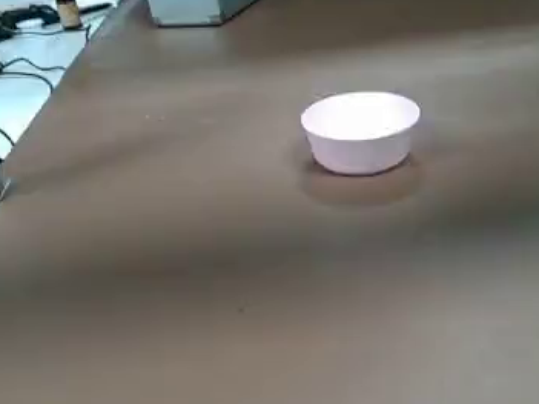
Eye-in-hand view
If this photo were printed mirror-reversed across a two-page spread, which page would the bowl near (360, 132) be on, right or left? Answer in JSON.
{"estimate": "left"}

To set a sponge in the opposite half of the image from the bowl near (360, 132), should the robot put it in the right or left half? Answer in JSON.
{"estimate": "left"}

